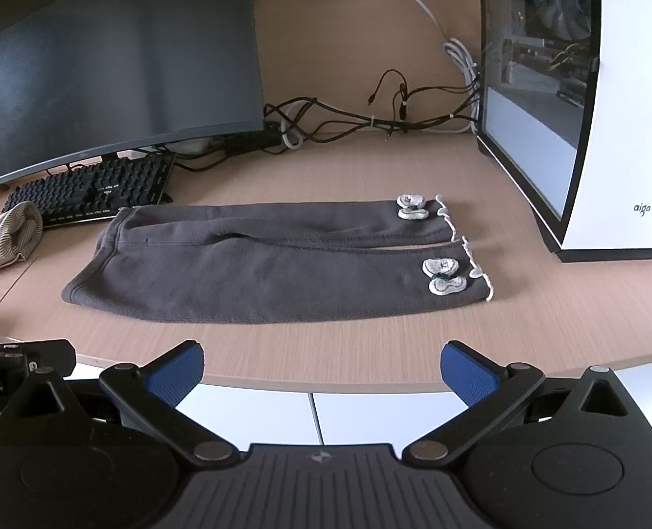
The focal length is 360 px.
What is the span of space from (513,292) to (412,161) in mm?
306

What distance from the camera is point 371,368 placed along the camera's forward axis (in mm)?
269

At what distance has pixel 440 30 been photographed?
1.679 feet

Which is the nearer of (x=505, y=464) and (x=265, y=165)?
(x=505, y=464)

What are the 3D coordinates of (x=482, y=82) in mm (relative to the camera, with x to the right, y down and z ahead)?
(269, -307, 523)

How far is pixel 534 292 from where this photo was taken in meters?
0.311

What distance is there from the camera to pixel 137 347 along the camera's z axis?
11.65 inches

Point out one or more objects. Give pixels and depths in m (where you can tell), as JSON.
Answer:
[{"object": "white PC case", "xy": [611, 96]}, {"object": "cuffs", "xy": [445, 275], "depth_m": 0.324}]

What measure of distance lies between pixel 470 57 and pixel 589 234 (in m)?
0.401

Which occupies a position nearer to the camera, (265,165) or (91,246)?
(91,246)

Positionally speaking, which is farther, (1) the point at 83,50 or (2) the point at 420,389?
(1) the point at 83,50

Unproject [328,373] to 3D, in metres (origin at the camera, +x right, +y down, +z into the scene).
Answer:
(0.002, 0.083, 0.267)

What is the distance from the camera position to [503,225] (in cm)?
40.0

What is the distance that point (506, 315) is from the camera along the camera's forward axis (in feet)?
0.962

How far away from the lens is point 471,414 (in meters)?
0.068

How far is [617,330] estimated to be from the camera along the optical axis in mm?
258

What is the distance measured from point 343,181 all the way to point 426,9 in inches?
12.64

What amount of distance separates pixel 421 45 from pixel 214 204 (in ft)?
1.483
